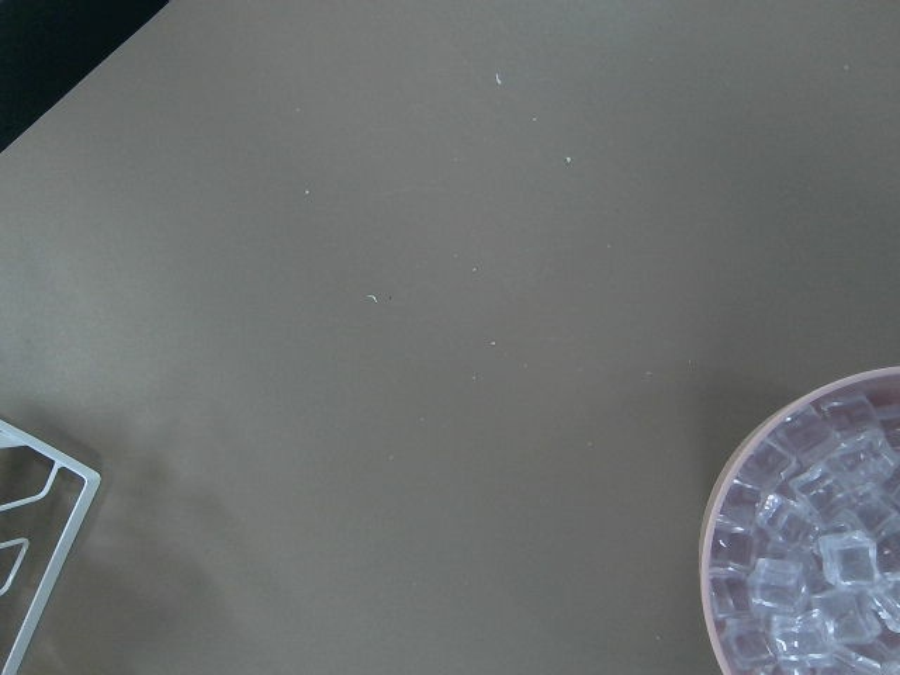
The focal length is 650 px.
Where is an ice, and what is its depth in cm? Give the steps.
Pixel: (848, 551)
Opposite edges: (822, 563), (875, 556)
Size in the image = √((875 − 822)² + (563 − 556)²) = 53 px
Physical size ≈ 2.7 cm
Depth = focal length × physical size / size in the image = 650 × 2.7 / 53 = 33.1 cm
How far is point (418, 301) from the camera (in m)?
0.426
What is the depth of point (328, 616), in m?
0.420
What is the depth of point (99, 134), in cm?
46.6
